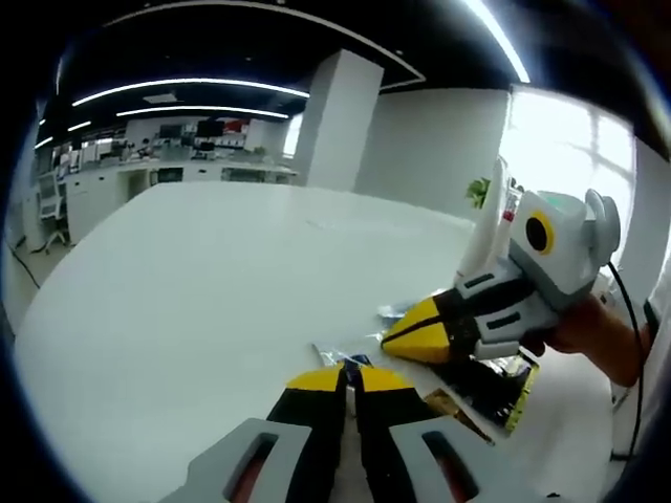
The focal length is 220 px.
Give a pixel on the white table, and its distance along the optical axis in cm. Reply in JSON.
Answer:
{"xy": [199, 305], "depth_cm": 13.5}

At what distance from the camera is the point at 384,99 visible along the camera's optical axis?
113.16 inches

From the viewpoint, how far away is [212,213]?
0.326 metres

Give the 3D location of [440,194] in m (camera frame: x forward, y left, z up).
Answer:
(2.444, -1.156, 0.844)

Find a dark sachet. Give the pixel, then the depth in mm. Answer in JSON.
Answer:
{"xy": [493, 388], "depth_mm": 121}

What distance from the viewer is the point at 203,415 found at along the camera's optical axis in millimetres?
69

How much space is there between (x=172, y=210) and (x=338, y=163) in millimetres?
2630

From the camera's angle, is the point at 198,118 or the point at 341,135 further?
the point at 198,118

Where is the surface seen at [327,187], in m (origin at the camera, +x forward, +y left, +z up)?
(2.725, 0.231, 0.980)

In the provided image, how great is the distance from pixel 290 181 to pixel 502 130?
2.704m

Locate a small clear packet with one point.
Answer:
(342,354)

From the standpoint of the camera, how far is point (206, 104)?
117.57 inches

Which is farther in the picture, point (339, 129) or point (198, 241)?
point (339, 129)

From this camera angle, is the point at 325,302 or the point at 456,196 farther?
the point at 456,196

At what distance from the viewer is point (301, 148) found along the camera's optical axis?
261.4 centimetres

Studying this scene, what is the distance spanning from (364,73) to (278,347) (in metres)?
3.254

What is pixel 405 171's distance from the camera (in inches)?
110.41

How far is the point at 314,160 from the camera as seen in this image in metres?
2.464

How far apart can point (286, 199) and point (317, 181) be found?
7.327 ft

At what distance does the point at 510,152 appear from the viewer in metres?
1.718
